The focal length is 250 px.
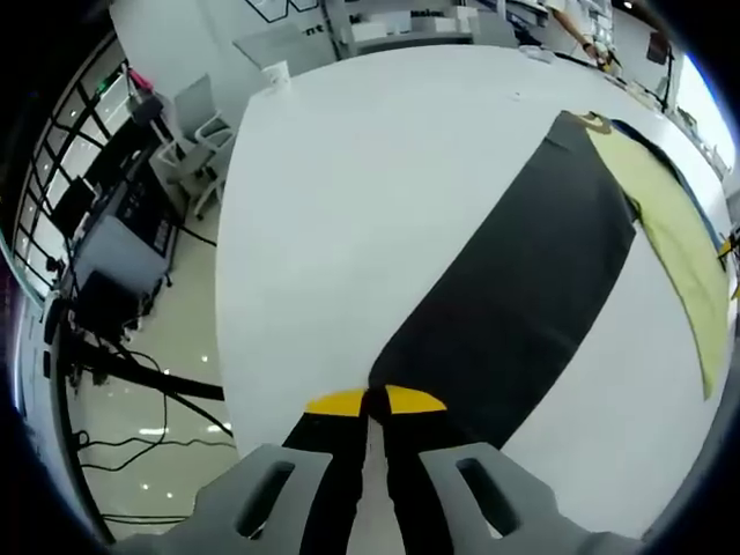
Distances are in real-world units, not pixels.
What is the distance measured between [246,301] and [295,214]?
3.56 inches

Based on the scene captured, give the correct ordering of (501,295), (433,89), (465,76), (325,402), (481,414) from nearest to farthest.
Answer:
(325,402), (481,414), (501,295), (433,89), (465,76)

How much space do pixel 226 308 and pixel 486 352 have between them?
0.653 feet

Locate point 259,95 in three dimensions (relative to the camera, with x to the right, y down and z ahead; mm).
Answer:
(-355, -559, 540)

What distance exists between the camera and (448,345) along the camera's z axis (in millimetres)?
134

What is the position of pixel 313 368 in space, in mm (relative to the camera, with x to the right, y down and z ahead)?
(-39, 58, 146)

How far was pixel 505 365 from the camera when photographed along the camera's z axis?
121 millimetres

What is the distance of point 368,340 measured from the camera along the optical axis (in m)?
0.149

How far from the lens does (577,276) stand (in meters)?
0.134

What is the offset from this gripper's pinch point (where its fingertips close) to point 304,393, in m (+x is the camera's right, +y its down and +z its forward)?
(-0.042, 0.023, 0.014)

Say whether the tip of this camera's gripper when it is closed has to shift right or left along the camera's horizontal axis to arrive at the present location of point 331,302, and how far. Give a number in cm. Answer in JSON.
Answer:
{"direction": "left", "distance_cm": 2.7}

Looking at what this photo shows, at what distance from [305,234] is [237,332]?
9.9cm

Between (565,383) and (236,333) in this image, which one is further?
(236,333)

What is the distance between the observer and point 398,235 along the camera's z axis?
0.182 metres

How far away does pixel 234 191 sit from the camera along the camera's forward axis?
0.869ft

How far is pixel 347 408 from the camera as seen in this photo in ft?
0.284

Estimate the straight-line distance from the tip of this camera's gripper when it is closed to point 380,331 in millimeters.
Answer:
32

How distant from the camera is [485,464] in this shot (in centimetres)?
4.8

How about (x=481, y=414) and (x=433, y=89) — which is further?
(x=433, y=89)

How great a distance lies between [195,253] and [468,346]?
6.116 ft

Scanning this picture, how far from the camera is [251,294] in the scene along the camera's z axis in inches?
7.18

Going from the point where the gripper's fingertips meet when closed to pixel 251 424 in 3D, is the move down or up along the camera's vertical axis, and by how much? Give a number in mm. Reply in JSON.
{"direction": "down", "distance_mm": 52}

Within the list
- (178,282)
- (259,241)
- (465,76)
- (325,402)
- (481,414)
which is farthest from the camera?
(178,282)

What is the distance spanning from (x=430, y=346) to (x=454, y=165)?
0.170 m

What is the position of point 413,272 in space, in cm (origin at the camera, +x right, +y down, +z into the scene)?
(2.6, -0.3, 16.5)

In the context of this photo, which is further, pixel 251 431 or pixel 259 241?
pixel 259 241

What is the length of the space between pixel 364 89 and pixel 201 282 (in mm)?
1463
